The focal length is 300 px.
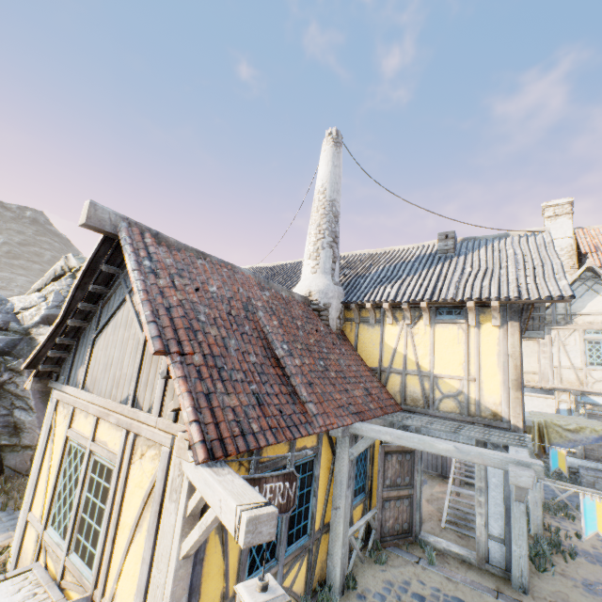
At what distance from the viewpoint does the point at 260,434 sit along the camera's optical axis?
11.9 feet

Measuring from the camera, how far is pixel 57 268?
11.5 metres

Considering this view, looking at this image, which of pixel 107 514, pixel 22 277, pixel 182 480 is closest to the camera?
pixel 182 480

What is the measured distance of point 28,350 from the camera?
9.19 metres

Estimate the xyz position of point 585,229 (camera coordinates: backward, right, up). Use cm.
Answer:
(-1681, 1589, 397)

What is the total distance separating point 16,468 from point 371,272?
38.7 ft

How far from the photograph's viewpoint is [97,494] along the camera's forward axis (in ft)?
13.2

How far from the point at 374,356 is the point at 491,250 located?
496cm

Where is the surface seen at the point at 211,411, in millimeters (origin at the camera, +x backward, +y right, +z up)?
(-3361, -1003, -1234)

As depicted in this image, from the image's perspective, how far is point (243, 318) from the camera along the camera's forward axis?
5.45 m

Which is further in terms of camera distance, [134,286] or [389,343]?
[389,343]

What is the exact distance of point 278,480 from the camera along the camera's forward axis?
3609 mm

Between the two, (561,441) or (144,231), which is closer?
(144,231)

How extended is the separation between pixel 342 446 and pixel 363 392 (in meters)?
1.68

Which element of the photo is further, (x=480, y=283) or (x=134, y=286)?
(x=480, y=283)

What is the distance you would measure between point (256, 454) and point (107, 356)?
9.19 feet

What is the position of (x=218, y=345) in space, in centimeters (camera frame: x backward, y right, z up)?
(-435, -119, -65)

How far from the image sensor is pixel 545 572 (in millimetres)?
6633

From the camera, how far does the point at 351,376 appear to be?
292 inches

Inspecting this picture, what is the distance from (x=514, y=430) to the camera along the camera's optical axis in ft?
22.2

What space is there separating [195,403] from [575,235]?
2257 centimetres

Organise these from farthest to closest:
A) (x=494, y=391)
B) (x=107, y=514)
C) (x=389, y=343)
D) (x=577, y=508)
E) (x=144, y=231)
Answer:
1. (x=577, y=508)
2. (x=389, y=343)
3. (x=494, y=391)
4. (x=144, y=231)
5. (x=107, y=514)

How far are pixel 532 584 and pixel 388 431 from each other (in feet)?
15.9
